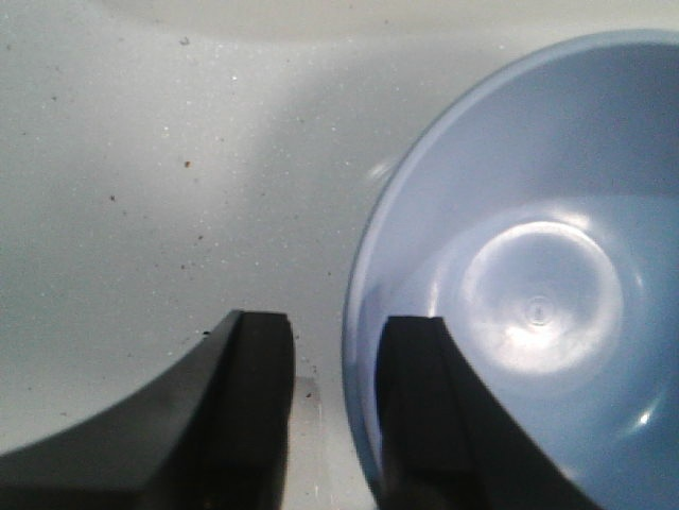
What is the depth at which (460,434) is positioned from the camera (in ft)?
0.254

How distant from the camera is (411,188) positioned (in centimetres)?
12.1

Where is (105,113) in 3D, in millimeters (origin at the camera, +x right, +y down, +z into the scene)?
(-71, -36, 158)

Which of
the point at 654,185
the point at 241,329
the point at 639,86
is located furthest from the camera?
the point at 654,185

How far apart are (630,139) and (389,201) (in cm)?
7.6

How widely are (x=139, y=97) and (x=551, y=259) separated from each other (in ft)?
0.447

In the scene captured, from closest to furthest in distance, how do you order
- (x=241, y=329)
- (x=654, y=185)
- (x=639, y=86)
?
(x=241, y=329)
(x=639, y=86)
(x=654, y=185)

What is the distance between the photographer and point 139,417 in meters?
0.073

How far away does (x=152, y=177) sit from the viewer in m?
0.159

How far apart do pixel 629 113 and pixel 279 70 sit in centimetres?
9.9

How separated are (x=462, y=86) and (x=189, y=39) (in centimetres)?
8.7

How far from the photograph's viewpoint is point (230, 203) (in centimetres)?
16.1

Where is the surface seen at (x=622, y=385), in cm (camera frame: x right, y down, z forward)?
(8.7, 4.7, 16.2)

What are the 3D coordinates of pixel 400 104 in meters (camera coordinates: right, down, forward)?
(0.019, -0.040, 0.166)

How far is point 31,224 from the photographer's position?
155 mm

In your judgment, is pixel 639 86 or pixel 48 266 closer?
pixel 639 86

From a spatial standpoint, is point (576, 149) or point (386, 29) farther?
point (386, 29)

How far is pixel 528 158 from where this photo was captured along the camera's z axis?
147 mm

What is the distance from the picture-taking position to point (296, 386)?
0.161 meters

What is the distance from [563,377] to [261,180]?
0.113m

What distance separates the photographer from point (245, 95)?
0.162 meters

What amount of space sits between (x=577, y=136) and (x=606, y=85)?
0.018m

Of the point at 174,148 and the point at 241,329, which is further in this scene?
the point at 174,148
